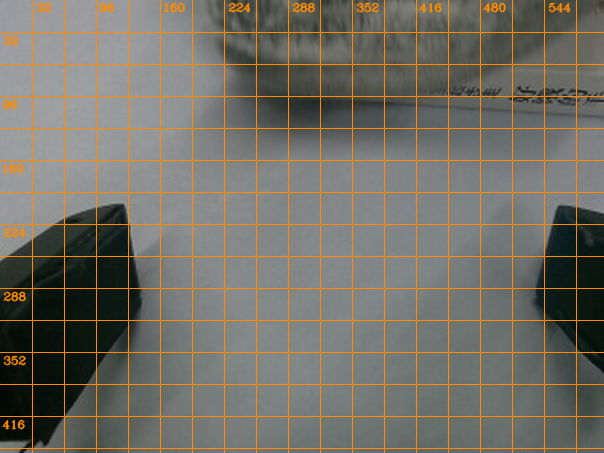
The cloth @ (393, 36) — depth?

9.8 centimetres

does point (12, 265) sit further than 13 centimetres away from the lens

no

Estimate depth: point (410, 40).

9.8 centimetres

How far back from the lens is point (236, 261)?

10.0 centimetres

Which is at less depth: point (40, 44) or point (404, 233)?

point (404, 233)

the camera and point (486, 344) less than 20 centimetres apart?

yes

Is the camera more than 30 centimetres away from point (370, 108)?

no

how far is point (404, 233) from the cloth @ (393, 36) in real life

4.8 centimetres

